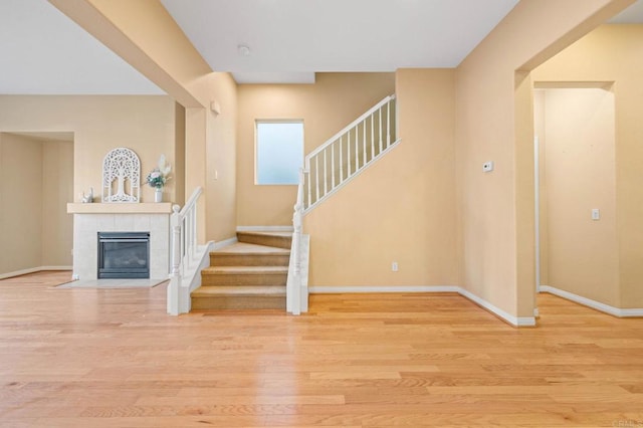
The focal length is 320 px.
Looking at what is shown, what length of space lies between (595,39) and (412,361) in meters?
3.91

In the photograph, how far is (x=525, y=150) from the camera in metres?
3.12

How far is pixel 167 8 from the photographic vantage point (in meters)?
3.06

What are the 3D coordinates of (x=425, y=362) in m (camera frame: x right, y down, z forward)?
(0.77, 1.09, 2.33)

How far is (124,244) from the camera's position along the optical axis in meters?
5.41

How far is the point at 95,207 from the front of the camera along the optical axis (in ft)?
17.4

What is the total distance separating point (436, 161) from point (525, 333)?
2408 mm

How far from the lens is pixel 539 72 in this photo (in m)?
3.39

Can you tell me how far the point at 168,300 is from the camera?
344cm

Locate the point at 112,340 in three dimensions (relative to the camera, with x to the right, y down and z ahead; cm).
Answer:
(-183, 110, 277)

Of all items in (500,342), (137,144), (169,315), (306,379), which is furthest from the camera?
(137,144)

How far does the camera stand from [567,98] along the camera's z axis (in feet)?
13.2

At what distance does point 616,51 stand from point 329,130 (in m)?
3.85

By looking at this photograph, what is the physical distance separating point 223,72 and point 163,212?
247 centimetres

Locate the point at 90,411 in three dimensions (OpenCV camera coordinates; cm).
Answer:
(-129, 110, 177)

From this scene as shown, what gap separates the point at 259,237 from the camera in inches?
195

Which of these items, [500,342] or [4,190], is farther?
[4,190]

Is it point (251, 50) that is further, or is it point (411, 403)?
point (251, 50)

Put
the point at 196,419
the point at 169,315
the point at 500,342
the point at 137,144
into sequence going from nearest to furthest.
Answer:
the point at 196,419 < the point at 500,342 < the point at 169,315 < the point at 137,144

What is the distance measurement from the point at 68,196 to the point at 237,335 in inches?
225

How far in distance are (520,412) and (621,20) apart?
418 centimetres

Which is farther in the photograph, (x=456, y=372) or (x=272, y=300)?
(x=272, y=300)

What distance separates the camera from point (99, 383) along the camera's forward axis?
81.0 inches
